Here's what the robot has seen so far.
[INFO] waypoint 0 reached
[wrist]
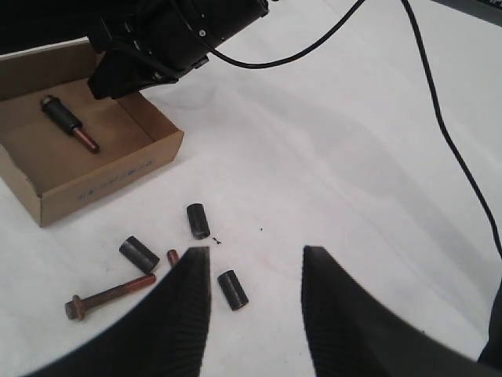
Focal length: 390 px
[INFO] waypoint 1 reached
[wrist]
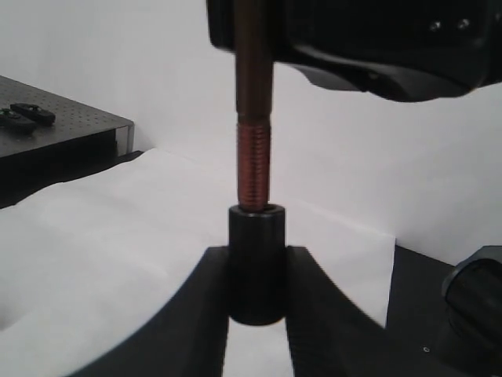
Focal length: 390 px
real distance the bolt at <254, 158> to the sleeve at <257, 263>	3 cm
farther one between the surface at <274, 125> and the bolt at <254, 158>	The surface at <274, 125>
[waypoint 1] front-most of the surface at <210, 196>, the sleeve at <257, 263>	The sleeve at <257, 263>
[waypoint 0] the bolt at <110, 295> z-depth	32 cm
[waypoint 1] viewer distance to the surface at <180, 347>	7 cm
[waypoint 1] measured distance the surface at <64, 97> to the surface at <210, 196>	52 cm
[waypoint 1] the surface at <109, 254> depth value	56 cm
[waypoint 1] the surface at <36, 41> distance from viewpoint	98 cm
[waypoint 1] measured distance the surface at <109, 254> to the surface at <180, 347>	54 cm
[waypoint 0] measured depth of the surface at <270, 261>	41 cm
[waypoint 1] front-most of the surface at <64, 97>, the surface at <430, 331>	The surface at <430, 331>
